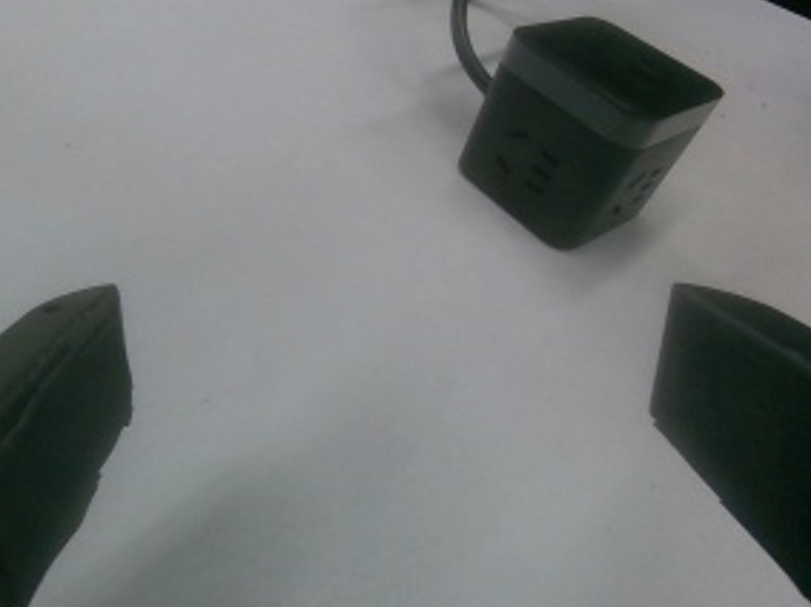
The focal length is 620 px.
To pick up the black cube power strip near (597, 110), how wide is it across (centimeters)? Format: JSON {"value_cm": 7.0}
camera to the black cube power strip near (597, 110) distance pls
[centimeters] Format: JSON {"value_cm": 19.3}
